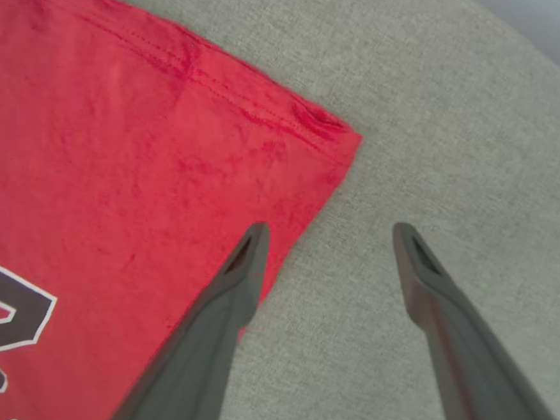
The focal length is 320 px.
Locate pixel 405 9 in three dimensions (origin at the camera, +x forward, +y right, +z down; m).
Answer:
(0.163, 0.069, -0.112)

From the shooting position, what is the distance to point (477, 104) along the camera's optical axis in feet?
0.542

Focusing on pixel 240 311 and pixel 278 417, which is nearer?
pixel 240 311

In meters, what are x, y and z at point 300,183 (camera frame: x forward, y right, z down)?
(0.169, 0.011, -0.014)

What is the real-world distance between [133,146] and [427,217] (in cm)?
16.2

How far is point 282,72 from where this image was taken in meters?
0.165

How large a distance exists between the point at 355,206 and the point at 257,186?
0.055 metres

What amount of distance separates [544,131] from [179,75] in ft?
0.692

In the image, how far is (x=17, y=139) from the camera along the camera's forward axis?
172 mm

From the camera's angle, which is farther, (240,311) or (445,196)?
(445,196)

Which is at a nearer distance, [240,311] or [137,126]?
[240,311]

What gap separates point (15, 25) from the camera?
0.167 metres

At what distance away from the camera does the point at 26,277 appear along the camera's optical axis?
181mm

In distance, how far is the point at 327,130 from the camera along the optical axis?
0.165 m

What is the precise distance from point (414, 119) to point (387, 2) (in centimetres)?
6.5

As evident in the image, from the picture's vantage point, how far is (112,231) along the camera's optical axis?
0.574 feet

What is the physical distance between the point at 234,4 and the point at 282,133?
70mm

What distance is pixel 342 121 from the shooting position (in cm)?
16.5

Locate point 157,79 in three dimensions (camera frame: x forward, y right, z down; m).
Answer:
(0.167, -0.061, -0.066)

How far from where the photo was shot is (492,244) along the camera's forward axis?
170 millimetres

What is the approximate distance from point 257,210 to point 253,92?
6.1cm
